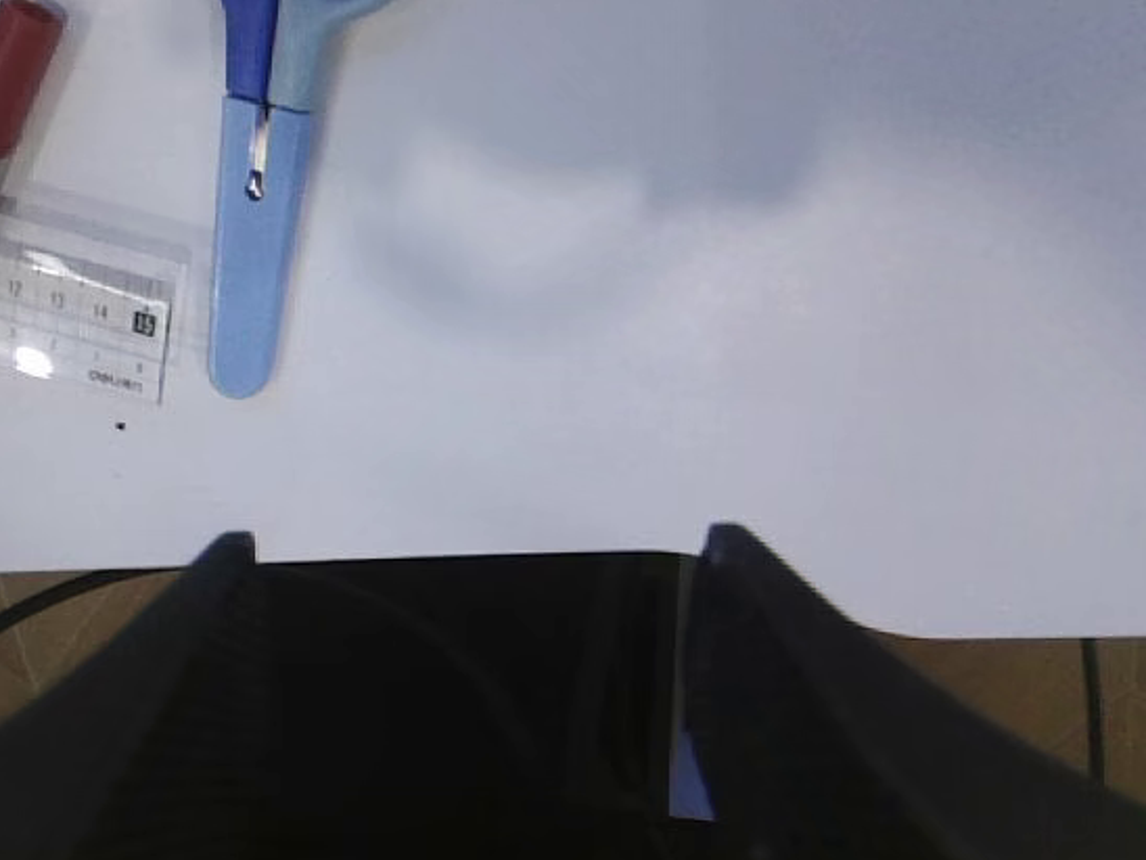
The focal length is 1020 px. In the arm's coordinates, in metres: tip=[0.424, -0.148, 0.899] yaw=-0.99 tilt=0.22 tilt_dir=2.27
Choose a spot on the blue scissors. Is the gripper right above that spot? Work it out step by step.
Blue scissors: pixel (283, 13)
Spot straight below the gripper: (573, 246)
Error right in the image: about -0.059 m
Error up in the image: about 0.045 m
Image right, in the arm's axes = (cos(yaw), sin(yaw)) = (cos(-0.99), sin(-0.99)) = (0.549, -0.836)
Image up, in the arm's axes = (-sin(yaw), cos(yaw)) = (0.836, 0.549)
Move = error right * image right + error up * image up = -0.059 * (0.549, -0.836) + 0.045 * (0.836, 0.549) = (0.005, 0.074) m
Goal = tip + move = (0.424, -0.148) + (0.005, 0.074) = (0.429, -0.074) m
Distance to move = sqrt(0.005^2 + 0.074^2) = 0.074 m
Lined up (within 0.02 m)? 0.074 >= 0.02, so no
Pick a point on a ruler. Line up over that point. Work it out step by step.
Ruler: pixel (55, 317)
Spot straight below the gripper: (573, 246)
Error right in the image: about -0.115 m
Error up in the image: about -0.022 m
Image right, in the arm's axes = (cos(yaw), sin(yaw)) = (cos(-0.99), sin(-0.99)) = (0.549, -0.836)
Image up, in the arm's axes = (-sin(yaw), cos(yaw)) = (0.836, 0.549)
Move = error right * image right + error up * image up = -0.115 * (0.549, -0.836) + (-0.022) * (0.836, 0.549) = (-0.082, 0.084) m
Goal = tip + move = (0.424, -0.148) + (-0.082, 0.084) = (0.342, -0.064) m
Distance to move = sqrt((-0.082)^2 + 0.084^2) = 0.117 m
Lined up already (within 0.02 m)? 0.117 >= 0.02, so no
